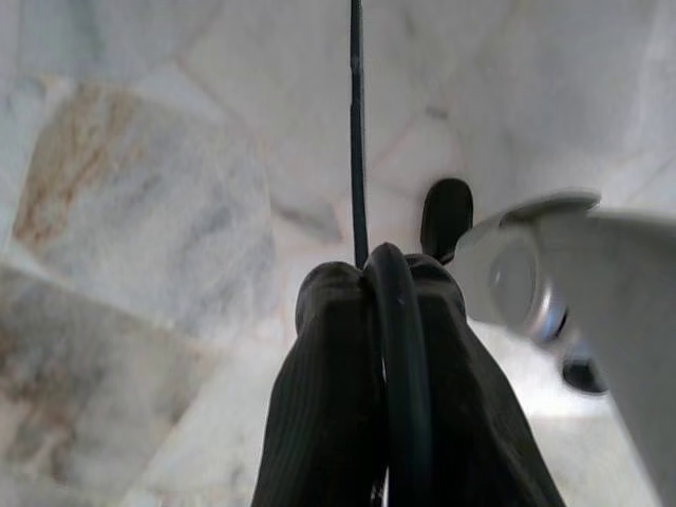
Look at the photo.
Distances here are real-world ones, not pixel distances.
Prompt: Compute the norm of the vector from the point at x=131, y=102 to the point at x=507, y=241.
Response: Approximately 58.9 cm.

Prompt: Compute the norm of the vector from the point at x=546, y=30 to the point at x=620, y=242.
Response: Approximately 51.6 cm.

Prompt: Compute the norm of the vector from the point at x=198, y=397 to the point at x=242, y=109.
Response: Approximately 44.7 cm.

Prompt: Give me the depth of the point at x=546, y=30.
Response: The depth is 59.2 cm.

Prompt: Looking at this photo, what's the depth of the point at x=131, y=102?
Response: Maybe 63.2 cm.

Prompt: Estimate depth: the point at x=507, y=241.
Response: Close to 27.7 cm.

